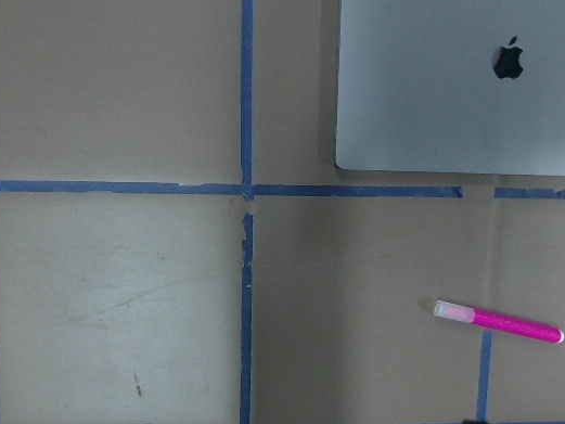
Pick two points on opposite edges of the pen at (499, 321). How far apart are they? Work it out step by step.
Physical size ≈ 13.7 cm
Endpoints: (434, 307), (563, 336)
Size in pixels = √((563 − 434)² + (336 − 307)²) = 132 px
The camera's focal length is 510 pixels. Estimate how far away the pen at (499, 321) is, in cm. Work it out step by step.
Depth = focal length × physical size / size in pixels = 510 × 13.7 / 132 = 52.9 cm
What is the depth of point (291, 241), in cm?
48.2
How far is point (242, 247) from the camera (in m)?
0.480
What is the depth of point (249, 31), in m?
0.444
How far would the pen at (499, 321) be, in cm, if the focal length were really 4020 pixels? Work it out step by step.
Depth = focal length × physical size / size in pixels = 4020 × 13.7 / 132 = 417.2 cm
